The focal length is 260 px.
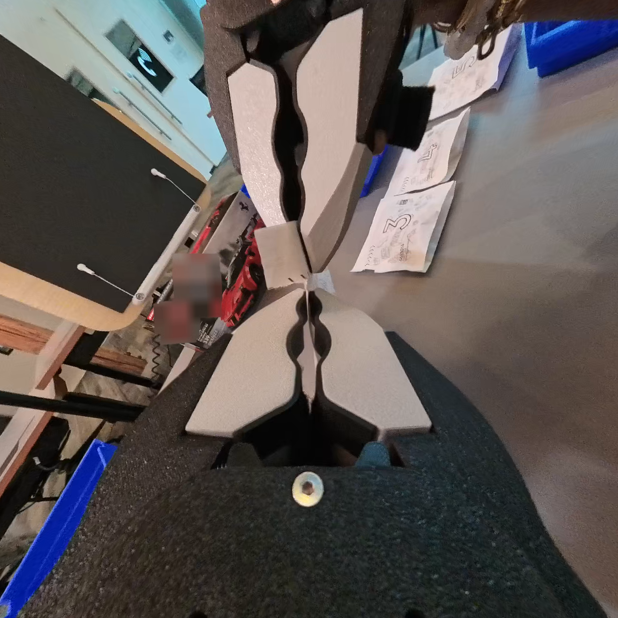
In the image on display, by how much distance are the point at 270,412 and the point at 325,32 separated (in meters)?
0.132

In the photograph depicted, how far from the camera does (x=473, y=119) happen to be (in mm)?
383

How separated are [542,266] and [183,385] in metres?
0.306

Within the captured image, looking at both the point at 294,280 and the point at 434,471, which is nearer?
the point at 434,471

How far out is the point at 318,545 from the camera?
0.043 m

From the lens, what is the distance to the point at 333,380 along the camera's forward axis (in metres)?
0.077

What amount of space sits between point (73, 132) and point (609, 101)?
700mm

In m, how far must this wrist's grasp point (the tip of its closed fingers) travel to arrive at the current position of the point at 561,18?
0.225

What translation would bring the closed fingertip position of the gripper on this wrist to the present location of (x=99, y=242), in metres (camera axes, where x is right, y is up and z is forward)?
(-0.337, 0.099, 0.274)

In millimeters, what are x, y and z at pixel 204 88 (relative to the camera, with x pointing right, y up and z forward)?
(-974, 2054, 2417)

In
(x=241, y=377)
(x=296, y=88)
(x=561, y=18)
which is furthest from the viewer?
(x=561, y=18)

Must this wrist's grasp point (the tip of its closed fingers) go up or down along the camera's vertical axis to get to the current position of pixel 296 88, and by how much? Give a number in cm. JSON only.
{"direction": "up", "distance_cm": 8.0}

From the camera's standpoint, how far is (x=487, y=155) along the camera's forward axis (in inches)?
13.22

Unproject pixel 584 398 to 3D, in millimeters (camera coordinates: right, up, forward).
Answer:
(195, -64, 184)

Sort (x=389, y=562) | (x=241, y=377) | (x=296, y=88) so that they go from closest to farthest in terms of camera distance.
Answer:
(x=389, y=562)
(x=241, y=377)
(x=296, y=88)

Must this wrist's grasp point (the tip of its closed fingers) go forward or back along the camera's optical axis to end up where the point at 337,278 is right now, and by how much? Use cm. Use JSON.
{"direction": "forward", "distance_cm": 25.6}

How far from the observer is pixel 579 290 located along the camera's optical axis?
0.214 m

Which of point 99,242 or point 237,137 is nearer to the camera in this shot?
point 237,137

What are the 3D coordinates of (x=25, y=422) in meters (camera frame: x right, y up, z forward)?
(-1.473, -0.589, 1.349)

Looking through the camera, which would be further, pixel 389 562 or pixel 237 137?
pixel 237 137

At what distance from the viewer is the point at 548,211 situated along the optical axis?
0.846 ft

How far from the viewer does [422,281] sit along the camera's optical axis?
30.7 centimetres

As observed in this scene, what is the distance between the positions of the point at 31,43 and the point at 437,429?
5.537 metres

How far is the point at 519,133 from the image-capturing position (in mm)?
322

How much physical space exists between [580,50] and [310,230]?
17.96 inches

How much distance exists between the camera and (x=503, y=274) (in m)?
0.256

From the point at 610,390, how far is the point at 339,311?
0.215 metres
